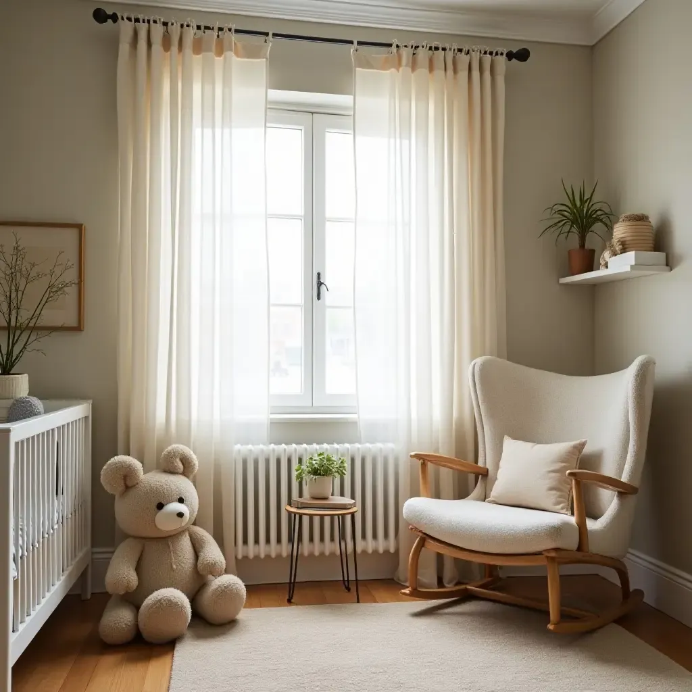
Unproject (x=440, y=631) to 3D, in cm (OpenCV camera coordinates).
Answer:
(35, 105, 258)

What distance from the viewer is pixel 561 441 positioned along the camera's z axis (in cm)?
300

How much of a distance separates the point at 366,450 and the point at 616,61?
2182 mm

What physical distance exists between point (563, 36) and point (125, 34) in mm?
2091

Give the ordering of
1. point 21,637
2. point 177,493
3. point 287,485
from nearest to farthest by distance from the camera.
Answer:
1. point 21,637
2. point 177,493
3. point 287,485

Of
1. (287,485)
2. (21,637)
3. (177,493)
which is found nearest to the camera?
(21,637)

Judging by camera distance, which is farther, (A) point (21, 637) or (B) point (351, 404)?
(B) point (351, 404)

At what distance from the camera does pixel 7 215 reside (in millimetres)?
3018

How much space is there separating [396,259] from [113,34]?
1600 millimetres

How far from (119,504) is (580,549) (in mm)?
1710

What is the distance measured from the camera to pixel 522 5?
130 inches

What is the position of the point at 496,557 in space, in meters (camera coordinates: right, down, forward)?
(0.54, 0.76, 2.53)

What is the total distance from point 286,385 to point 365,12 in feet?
5.86

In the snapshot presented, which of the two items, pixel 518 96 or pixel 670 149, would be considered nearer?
pixel 670 149

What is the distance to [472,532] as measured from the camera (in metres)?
2.53

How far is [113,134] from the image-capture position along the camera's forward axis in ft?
10.2

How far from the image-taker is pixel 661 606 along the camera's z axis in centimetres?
286

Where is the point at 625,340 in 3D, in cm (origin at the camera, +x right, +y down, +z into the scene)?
(129, -2, 324)

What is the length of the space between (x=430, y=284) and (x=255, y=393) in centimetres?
94

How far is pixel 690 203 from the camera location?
2.78 metres

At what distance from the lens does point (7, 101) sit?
3.03m

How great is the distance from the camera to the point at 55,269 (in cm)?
304
